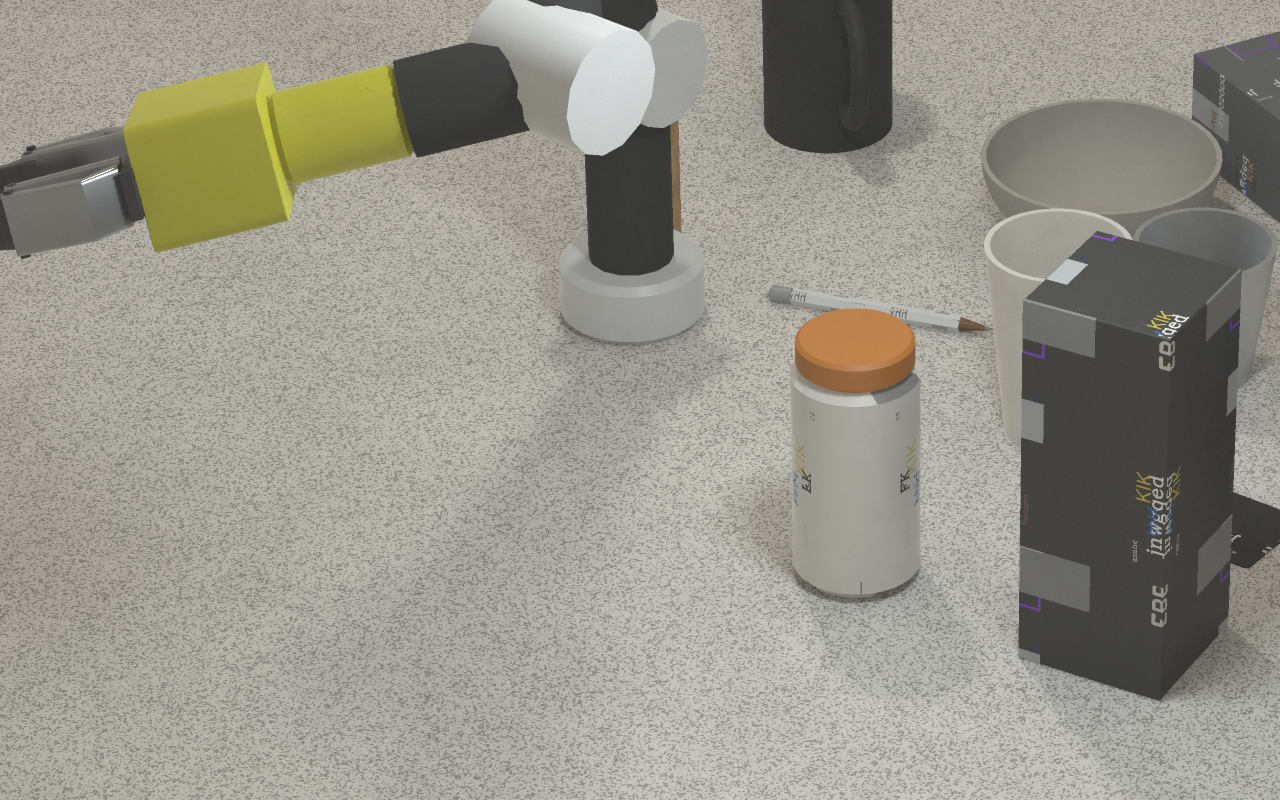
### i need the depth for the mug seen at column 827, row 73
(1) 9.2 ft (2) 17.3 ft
1

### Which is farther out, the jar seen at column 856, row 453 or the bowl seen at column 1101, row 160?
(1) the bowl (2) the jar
1

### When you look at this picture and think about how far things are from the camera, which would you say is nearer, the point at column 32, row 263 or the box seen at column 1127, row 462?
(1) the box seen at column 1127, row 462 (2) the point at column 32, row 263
1

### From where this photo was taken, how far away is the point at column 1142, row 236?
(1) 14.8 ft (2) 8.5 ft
2

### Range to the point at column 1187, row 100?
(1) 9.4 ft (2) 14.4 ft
1

